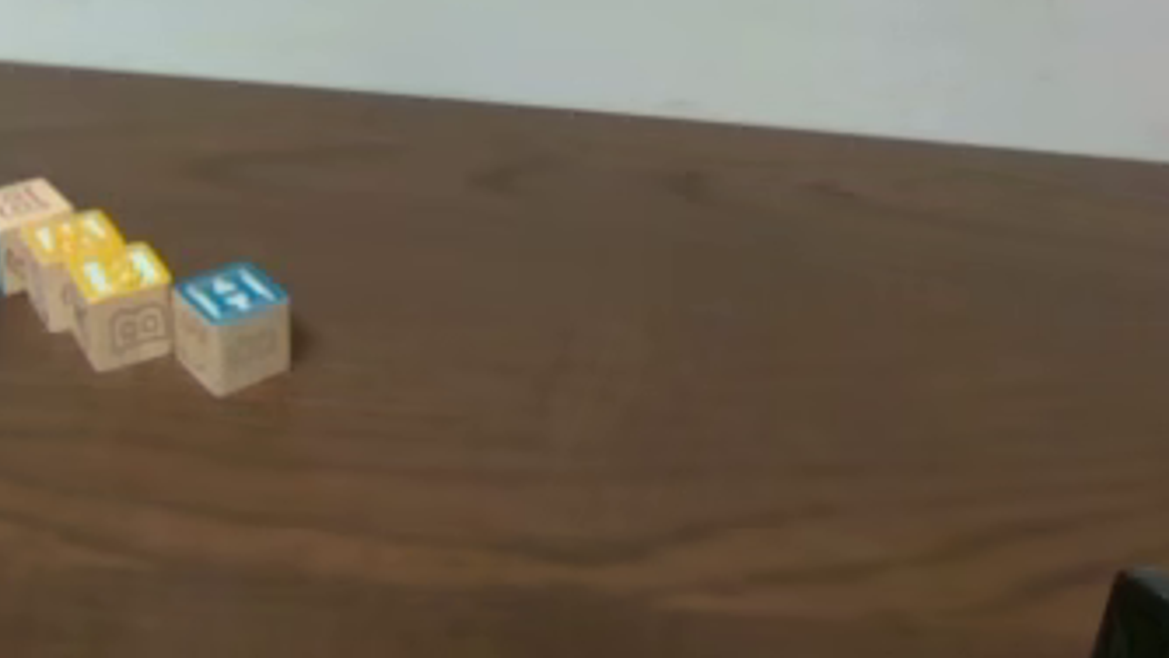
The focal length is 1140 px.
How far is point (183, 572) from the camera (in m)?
0.317
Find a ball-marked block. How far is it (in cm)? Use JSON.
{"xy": [22, 204], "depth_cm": 42.3}
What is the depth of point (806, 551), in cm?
34.7
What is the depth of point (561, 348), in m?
0.427
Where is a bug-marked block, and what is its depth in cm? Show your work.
Location: (232, 309)
Endpoints: (179, 346), (289, 310)
Span in pixels = sqrt((289 - 179)^2 + (346 - 310)^2) = 116 px
True span: about 3.9 cm
Distance = focal length * true span / span in pixels = 1140 * 3.9 / 116 = 38.3 cm
